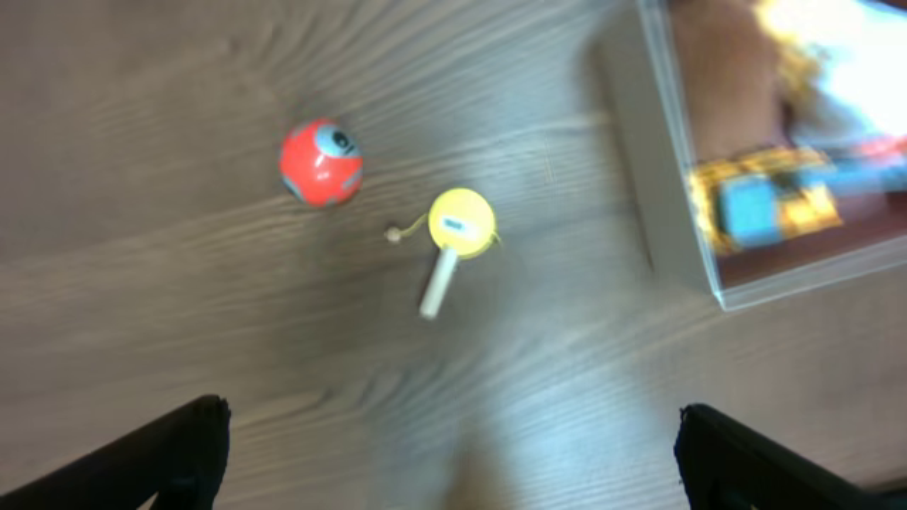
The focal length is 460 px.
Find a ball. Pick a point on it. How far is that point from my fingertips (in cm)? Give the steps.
Where the fingertips would meet: pixel (451, 419), depth ~ 9.5 cm
Ball: pixel (319, 156), depth ~ 29.8 cm
Forward = object depth - fingertip depth = 29.8 - 9.5 = 20.3 cm
Right of the fingertips ~ -8.8 cm
Down from the fingertips ~ -9.9 cm
Total distance = sqrt(forward**2 + right**2 + down**2) = sqrt(20.3**2 + (-8.8)**2 + (-9.9)**2) = 24.2 cm
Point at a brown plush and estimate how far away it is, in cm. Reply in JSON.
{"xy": [726, 48], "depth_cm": 26.1}
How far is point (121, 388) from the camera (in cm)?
38.2
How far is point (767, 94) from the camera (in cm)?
27.4
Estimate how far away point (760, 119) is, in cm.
27.8
